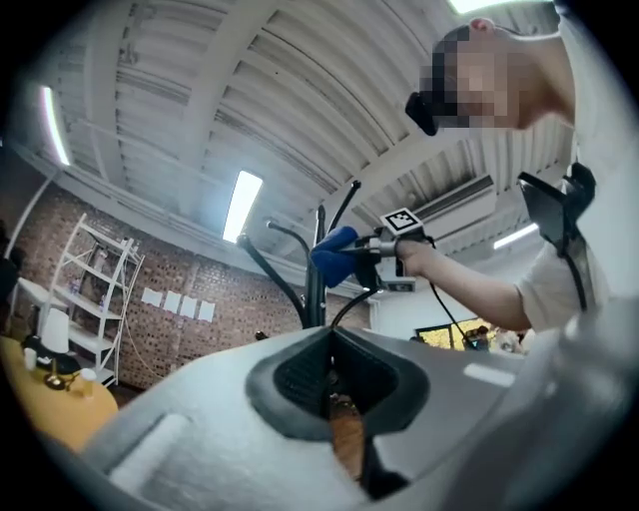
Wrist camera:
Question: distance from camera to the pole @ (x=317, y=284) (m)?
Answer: around 0.307 m

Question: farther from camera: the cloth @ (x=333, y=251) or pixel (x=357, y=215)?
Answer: pixel (x=357, y=215)

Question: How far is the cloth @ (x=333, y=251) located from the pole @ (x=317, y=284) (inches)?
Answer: around 3.1 in

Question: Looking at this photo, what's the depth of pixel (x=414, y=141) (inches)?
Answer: around 39.8 in

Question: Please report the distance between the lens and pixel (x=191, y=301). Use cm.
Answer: around 163.3 cm

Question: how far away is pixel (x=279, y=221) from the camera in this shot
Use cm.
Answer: around 212.8 cm

